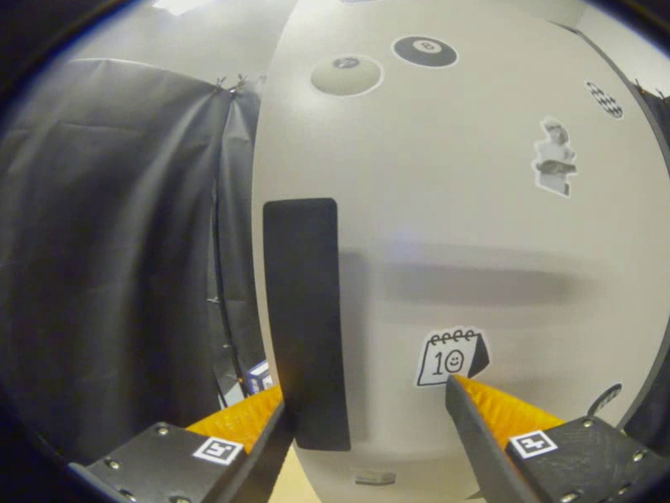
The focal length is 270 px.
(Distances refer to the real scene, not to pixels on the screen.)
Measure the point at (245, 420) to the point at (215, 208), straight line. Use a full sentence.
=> Measured point to point, the point at (245, 420) and the point at (215, 208) are 0.880m apart.
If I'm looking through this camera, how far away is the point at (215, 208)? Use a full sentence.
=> The camera is separated from the point at (215, 208) by 0.854m.
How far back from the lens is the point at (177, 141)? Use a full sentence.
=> In this image, the depth of the point at (177, 141) is roughly 0.729m.
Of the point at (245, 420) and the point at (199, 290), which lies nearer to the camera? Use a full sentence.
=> Of the point at (199, 290) and the point at (245, 420), the one nearer the lens is the point at (245, 420).
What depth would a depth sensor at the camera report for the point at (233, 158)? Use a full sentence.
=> Relative to the camera, the point at (233, 158) sits at a depth of 0.848m.
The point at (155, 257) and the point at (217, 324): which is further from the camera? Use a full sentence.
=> Of the point at (155, 257) and the point at (217, 324), the one sitting further away is the point at (217, 324).
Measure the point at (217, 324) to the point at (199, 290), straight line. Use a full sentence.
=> The straight-line distance between the point at (217, 324) and the point at (199, 290) is 0.145m.
